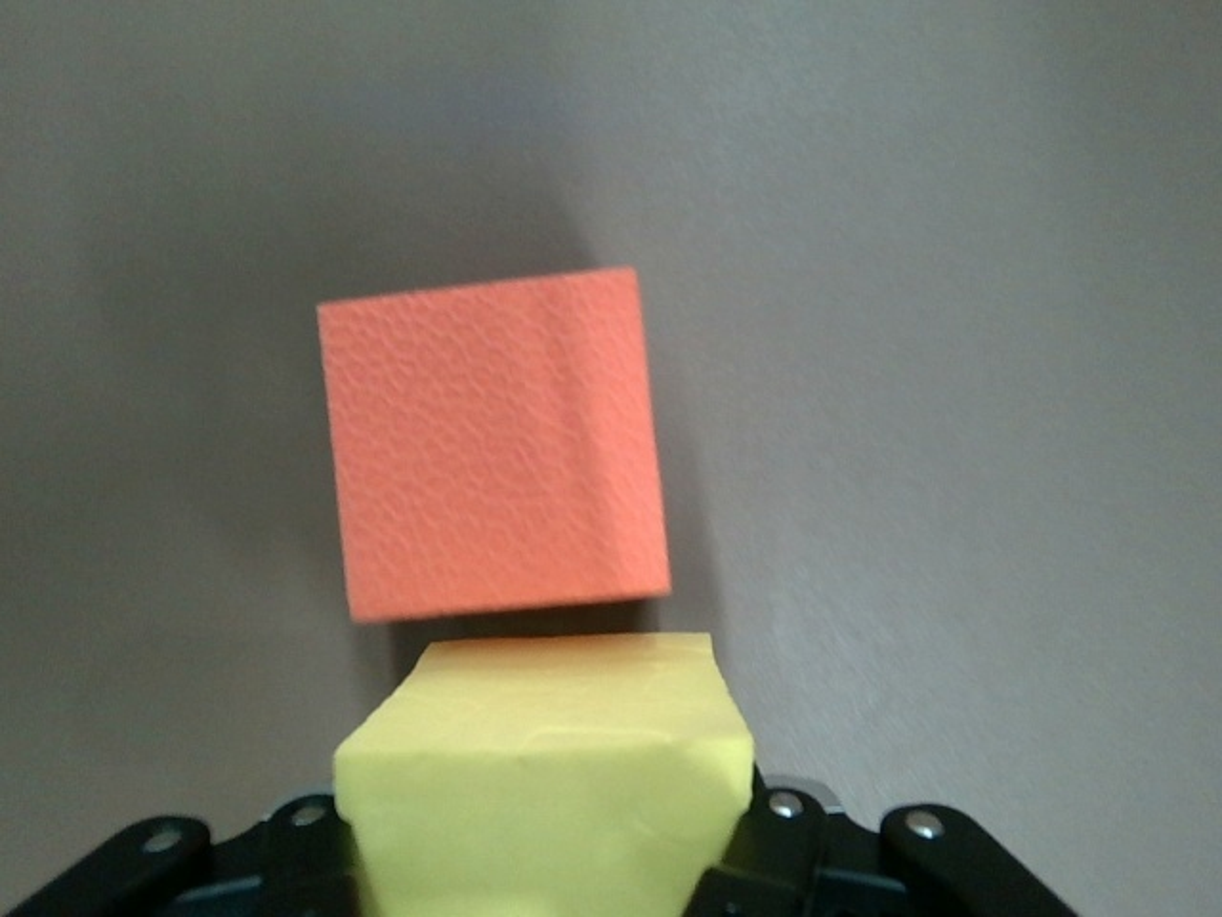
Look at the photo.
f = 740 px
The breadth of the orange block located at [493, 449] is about 0.058m.
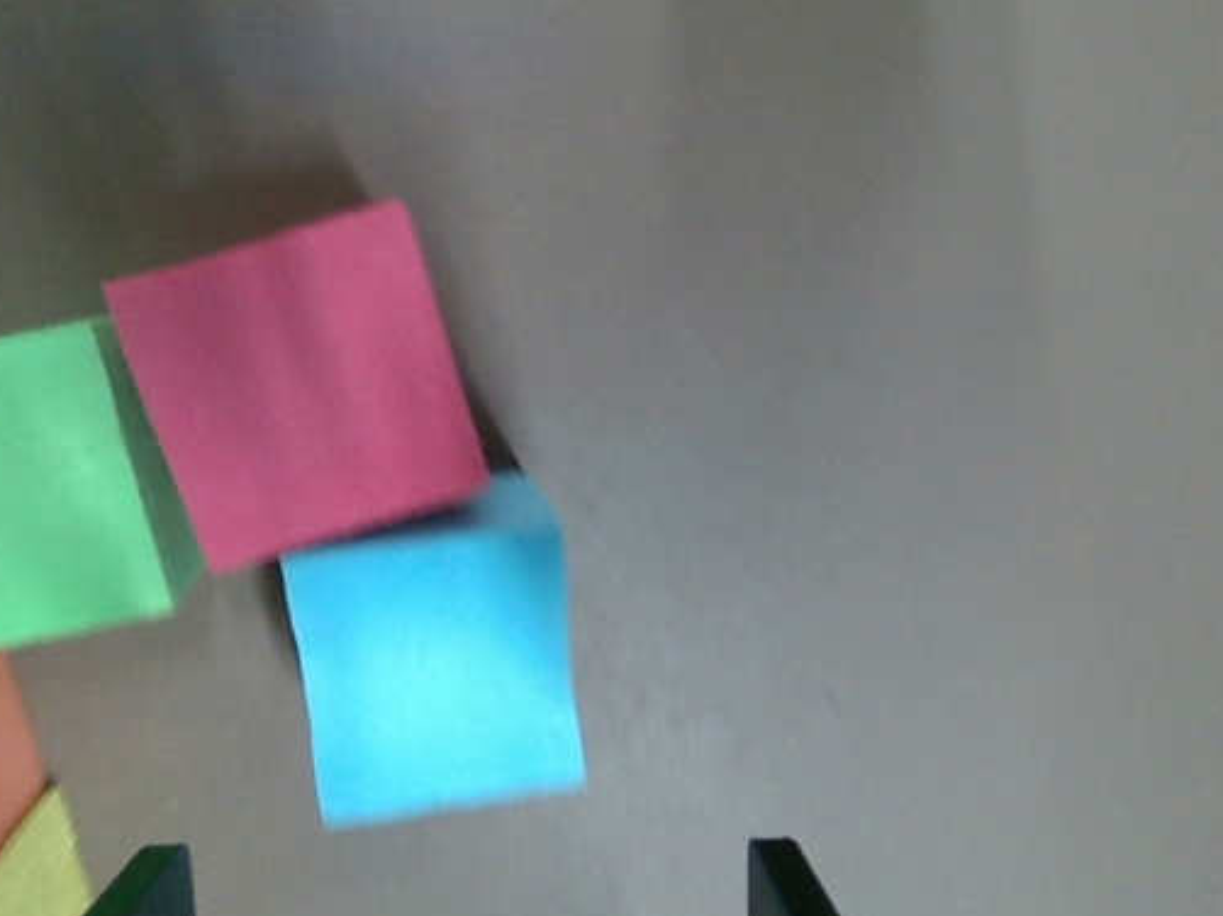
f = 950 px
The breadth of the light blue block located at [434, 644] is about 0.054m.
